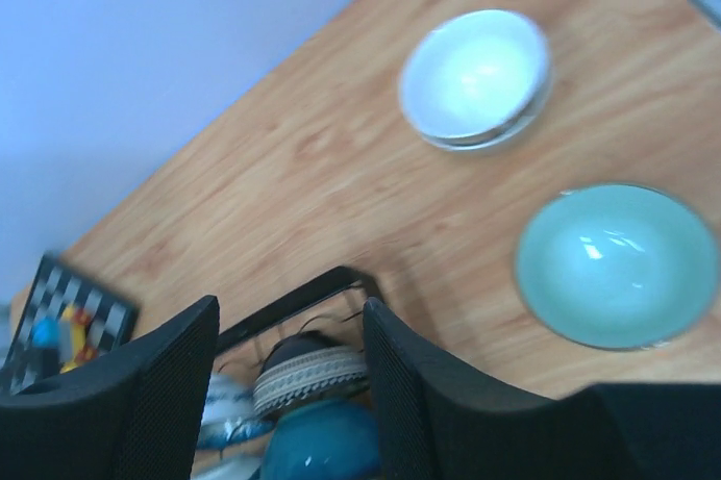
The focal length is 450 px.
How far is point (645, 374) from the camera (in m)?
0.33
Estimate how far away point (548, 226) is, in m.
0.34
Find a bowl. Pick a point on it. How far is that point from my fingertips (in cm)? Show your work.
Where the fingertips would meet: at (289, 306), depth ~ 14.9 cm
Bowl: at (616, 264), depth ~ 33.1 cm
Ahead = object depth - fingertip depth = 33.1 - 14.9 = 18.2 cm
Right of the fingertips ~ 23.6 cm
Down from the fingertips ~ -0.6 cm
Straight-line distance = sqrt(ahead**2 + right**2 + down**2) = sqrt(18.2**2 + 23.6**2 + (-0.6)**2) = 29.8 cm
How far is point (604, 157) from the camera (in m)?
0.38
